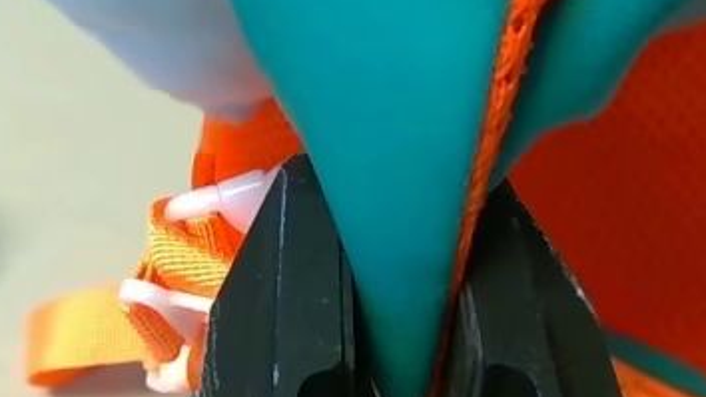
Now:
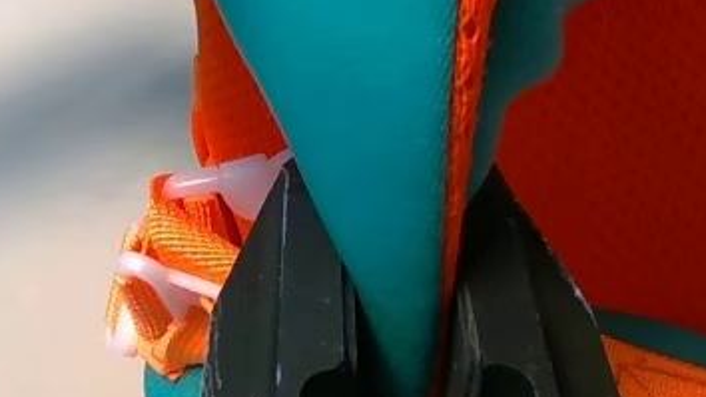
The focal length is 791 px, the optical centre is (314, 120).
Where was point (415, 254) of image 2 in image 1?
moved
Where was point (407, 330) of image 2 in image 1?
moved
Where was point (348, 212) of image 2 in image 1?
moved
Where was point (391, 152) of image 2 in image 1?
moved
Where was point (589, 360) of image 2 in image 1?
on the gripper
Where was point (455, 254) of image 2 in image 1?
on the gripper
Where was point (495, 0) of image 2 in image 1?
on the gripper
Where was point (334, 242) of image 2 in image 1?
on the gripper
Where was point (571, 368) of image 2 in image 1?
on the gripper
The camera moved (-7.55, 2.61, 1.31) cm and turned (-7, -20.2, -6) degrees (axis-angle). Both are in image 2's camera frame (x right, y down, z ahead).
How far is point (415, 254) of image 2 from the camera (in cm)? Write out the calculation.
Same point in image 1: it moved, so can't triangulate
Estimated depth ≈ 8.8 cm
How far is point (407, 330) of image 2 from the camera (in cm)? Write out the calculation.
Same point in image 1: it moved, so can't triangulate
Estimated depth ≈ 9.3 cm
